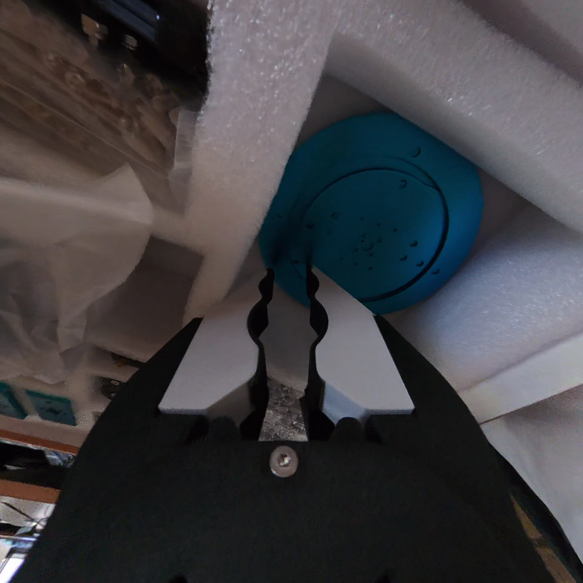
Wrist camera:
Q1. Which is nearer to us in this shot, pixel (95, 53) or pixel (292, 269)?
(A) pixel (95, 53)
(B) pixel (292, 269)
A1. A

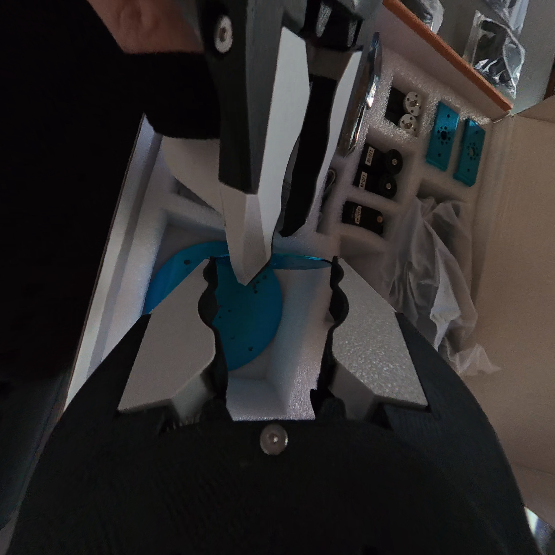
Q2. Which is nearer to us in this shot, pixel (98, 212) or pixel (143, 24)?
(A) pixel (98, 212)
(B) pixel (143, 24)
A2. B

